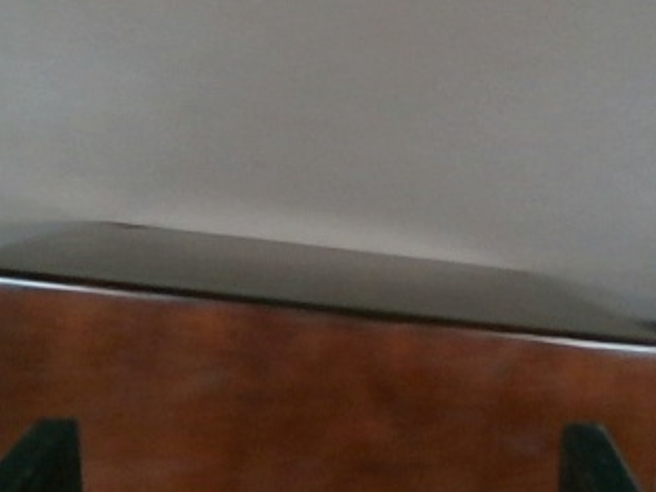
Which sits further from the lens, the box @ [301, 421] or point [45, 85]? point [45, 85]
The box @ [301, 421] from point [19, 144], distance? 11.4 inches
I need to know which of point [19, 144] and point [455, 436] is farther from the camera. point [19, 144]
Please compute the straight-line distance between point [455, 436] and point [369, 230]. 8.6 inches
Is point [615, 32] out past 34 inches from the camera? Write 1 for yes and 0 for no. 0
Judging by depth only, is point [360, 339] nearer to the viewer than point [369, 230]? Write 1 for yes and 0 for no. 1
